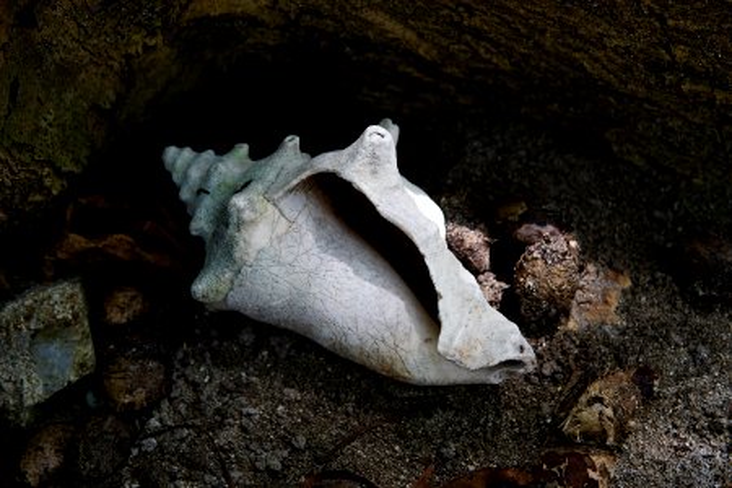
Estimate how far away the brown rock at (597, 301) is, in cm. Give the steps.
Edges: (599, 265), (577, 330)
Actual size ≈ 3.3 cm
Size in pixels = √((599 − 577)² + (330 − 265)²) = 69 px
Focal length ≈ 890 px
Depth = focal length × actual size ÷ size in pixels = 890 × 3.3 ÷ 69 = 42.6 cm
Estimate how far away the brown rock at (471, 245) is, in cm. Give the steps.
Edges: (473, 228), (473, 273)
Actual size ≈ 2.2 cm
Size in pixels = 273 − 228 = 45 px
Depth = focal length × actual size ÷ size in pixels = 890 × 2.2 ÷ 45 = 43.5 cm
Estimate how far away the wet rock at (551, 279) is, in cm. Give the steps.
Edges: (544, 224), (544, 323)
Actual size ≈ 4.4 cm
Size in pixels = 323 − 224 = 99 px
Depth = focal length × actual size ÷ size in pixels = 890 × 4.4 ÷ 99 = 39.6 cm
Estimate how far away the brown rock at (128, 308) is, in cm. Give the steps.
Edges: (103, 304), (148, 304)
Actual size ≈ 2.2 cm
Size in pixels = 148 − 103 = 45 px
Depth = focal length × actual size ÷ size in pixels = 890 × 2.2 ÷ 45 = 43.5 cm
